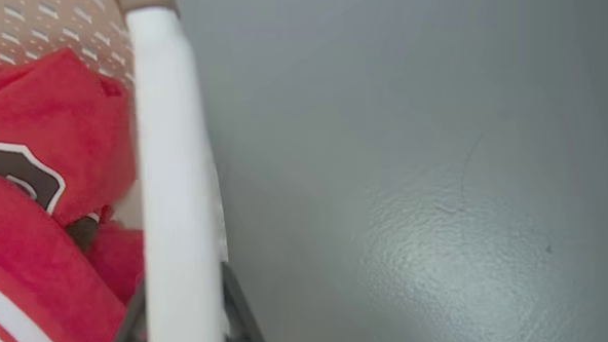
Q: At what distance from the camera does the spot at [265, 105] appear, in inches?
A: 9.2 inches
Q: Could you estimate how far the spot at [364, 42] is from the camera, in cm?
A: 24.4 centimeters
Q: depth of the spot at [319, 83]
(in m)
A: 0.241 meters
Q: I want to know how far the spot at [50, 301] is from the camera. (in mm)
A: 167 millimeters
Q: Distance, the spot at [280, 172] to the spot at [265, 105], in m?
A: 0.031 meters
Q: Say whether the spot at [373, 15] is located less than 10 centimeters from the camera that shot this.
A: no
